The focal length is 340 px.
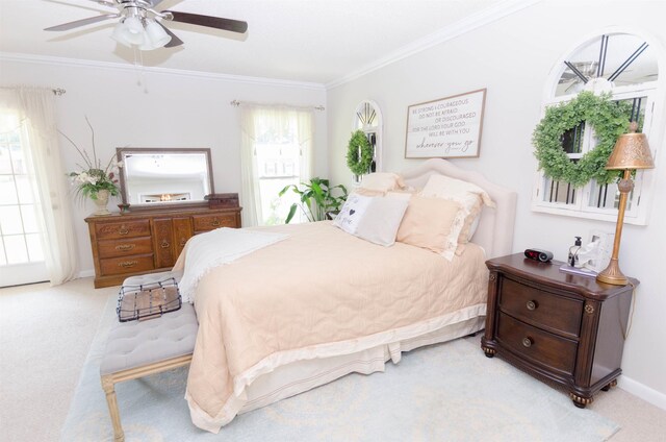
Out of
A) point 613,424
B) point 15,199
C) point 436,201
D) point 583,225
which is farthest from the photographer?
point 15,199

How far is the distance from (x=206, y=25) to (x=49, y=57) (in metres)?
2.82

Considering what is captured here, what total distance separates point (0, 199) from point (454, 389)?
192 inches

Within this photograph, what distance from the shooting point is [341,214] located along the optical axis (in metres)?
3.30

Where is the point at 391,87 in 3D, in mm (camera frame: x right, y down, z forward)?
(645, -1467, 3680)

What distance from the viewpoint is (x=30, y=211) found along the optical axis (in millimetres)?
3814

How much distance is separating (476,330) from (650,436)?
1.09 metres

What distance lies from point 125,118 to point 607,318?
4.91m

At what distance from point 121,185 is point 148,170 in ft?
1.15

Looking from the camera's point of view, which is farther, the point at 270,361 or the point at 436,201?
the point at 436,201

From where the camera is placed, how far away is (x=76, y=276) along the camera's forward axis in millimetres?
4043

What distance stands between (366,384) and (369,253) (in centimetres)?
83

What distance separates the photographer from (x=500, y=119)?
8.57ft

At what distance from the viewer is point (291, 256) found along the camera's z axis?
2303 millimetres

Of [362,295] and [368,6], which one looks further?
[368,6]

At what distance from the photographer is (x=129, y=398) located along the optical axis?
78.8 inches

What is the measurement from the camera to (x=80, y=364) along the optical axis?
2.36 meters

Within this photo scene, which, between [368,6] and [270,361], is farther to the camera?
[368,6]

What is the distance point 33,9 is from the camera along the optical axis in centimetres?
247

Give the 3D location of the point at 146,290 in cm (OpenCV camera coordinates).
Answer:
(-129, 48, 231)

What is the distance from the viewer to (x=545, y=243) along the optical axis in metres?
2.41

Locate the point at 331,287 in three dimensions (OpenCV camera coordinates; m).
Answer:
(-0.01, 0.39, 2.00)

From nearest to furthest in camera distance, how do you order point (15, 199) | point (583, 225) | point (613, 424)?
1. point (613, 424)
2. point (583, 225)
3. point (15, 199)
